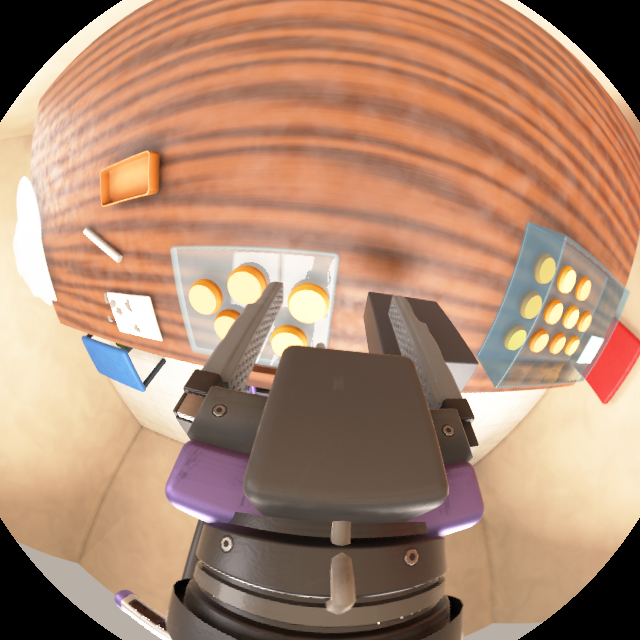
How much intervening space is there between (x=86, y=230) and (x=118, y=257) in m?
0.15

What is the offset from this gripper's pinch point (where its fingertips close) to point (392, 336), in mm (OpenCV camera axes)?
(54, 32, 35)

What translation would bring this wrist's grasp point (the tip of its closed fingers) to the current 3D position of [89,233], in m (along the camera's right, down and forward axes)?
(-0.554, -0.187, 0.137)

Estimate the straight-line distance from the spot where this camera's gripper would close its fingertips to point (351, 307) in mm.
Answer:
214

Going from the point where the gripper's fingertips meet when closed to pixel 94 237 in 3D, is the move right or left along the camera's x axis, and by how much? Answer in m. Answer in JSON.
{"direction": "left", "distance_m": 0.533}

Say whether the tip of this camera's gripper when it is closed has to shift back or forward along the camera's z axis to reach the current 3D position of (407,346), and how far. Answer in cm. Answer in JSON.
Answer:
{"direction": "back", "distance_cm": 4.9}

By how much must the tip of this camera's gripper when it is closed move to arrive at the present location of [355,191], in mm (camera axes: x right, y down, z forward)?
(37, -164, 113)

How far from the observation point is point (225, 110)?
0.22 metres

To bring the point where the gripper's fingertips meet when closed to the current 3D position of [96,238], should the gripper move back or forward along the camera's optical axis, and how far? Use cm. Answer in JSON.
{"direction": "forward", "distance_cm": 14.6}

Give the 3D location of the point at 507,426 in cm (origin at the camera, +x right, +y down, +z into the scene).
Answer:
(222.2, 126.2, 182.2)

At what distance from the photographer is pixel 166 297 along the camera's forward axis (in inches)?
15.60

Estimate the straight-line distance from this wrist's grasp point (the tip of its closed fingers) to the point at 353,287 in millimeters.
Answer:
198

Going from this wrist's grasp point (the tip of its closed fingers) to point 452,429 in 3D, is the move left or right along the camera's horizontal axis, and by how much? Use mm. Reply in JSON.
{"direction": "right", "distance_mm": 27}

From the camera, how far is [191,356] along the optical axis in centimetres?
47.6

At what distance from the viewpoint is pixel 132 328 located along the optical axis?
441 millimetres

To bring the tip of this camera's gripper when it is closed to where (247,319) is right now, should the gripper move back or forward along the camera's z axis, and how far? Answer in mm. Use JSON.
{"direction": "back", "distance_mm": 52}

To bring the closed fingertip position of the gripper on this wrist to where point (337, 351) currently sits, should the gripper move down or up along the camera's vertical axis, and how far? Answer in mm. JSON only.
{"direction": "down", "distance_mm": 23}

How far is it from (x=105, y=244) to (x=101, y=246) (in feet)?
0.04

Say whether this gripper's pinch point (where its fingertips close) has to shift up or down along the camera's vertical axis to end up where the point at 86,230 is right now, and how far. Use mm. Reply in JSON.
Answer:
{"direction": "up", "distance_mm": 197}
